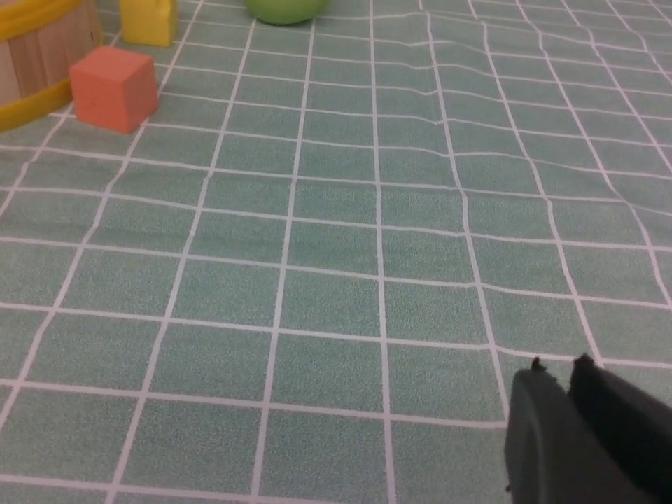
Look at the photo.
In this picture, how far from the camera is the spot at pixel 670,291? I need it in centimeters. No need to be exact. Digits only.
33
In this picture, how far from the camera is the spot at pixel 297,248? I need it in centimeters. No need to be exact. Digits only.
33
In this picture, how far from the camera is the spot at pixel 635,327? I need it in centimeters. No need to be exact. Digits only.
31
In this picture, how far from the camera is the spot at pixel 434,302? I need it in centimeters. No need to be exact. Digits only.
30
In this picture, how far from the camera is the spot at pixel 656,260? I need it in centimeters. No need to be exact. Digits only.
34
In this picture, how far from the camera is the spot at pixel 248,262? I need it in centimeters. No need to be exact. Digits only.
31
How far does the camera sit from the spot at pixel 134,45? I need it in centimeters. No need to be exact. Digits only.
48
